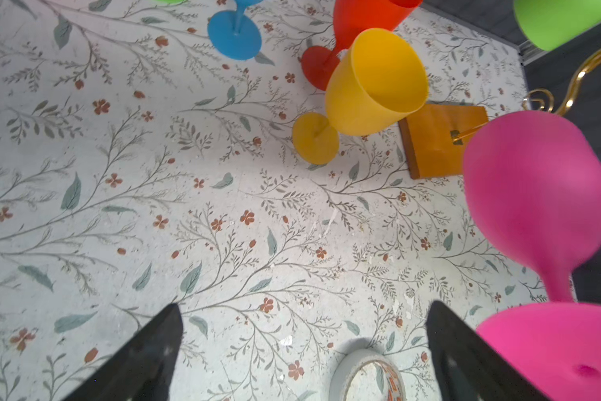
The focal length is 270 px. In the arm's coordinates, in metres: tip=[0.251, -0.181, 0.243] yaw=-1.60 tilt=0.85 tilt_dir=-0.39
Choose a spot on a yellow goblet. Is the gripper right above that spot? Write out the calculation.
Yellow goblet: pixel (379, 82)
Spot straight below the gripper: (223, 279)
Offset right in the image ~ 0.137 m
Offset up in the image ~ 0.190 m
Image right, in the arm's axes = (cos(yaw), sin(yaw)) = (cos(-1.60), sin(-1.60)) = (-0.029, -1.000)
Image up, in the arm's axes = (-sin(yaw), cos(yaw)) = (1.000, -0.029)
Move = offset right * image right + offset up * image up = 0.137 * (-0.029, -1.000) + 0.190 * (1.000, -0.029) = (0.186, -0.143) m
Target = tip + move = (0.251, -0.181) + (0.186, -0.143) = (0.437, -0.324) m
Distance to move = sqrt(0.186**2 + (-0.143)**2) = 0.235 m
Lined up (within 0.02 m)? 0.235 >= 0.02, so no
